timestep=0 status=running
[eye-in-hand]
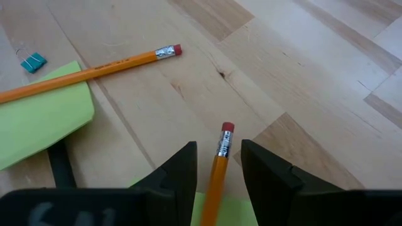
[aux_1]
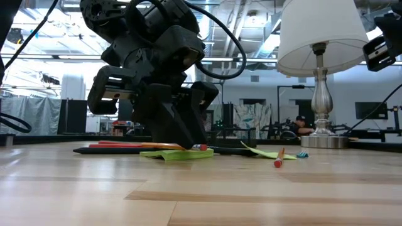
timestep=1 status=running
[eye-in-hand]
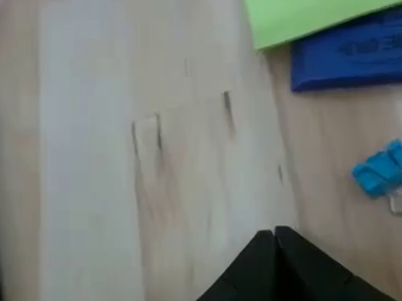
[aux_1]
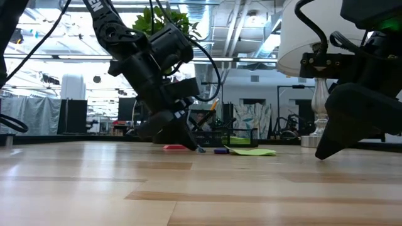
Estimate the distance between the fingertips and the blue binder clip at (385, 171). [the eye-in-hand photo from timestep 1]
about 3.6 cm
